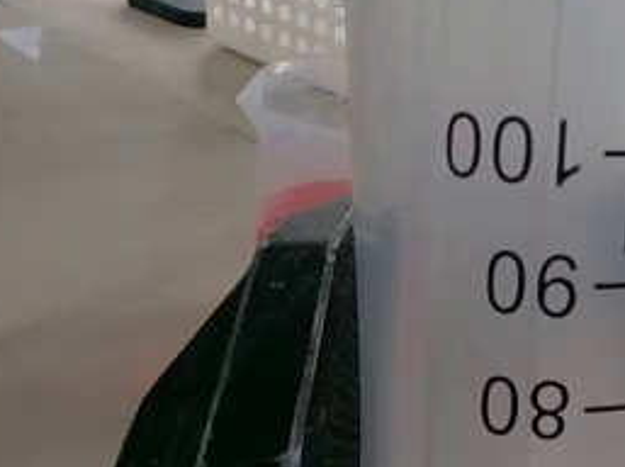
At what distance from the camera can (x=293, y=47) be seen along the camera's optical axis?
1.638 ft

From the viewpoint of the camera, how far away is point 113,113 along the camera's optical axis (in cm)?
44.3

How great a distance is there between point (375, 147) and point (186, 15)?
20.44 inches

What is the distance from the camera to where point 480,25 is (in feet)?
0.233

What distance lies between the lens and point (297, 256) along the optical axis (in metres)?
0.080

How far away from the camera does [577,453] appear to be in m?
0.079

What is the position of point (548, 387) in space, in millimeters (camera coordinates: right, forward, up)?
(19, 78, -13)

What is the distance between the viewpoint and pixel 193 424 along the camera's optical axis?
0.067 m

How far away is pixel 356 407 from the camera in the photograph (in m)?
0.085

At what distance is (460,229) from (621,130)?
0.015m

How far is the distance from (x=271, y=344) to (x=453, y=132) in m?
0.021

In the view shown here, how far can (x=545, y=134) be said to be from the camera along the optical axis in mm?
71

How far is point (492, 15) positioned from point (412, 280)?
0.023 metres

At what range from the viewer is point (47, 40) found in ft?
1.748

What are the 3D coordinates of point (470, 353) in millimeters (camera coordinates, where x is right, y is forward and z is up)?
(13, 78, -10)

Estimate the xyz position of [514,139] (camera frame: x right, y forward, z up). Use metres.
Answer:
(0.015, 0.072, 0.007)

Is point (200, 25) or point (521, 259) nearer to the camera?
point (521, 259)

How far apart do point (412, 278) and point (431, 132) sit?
13mm
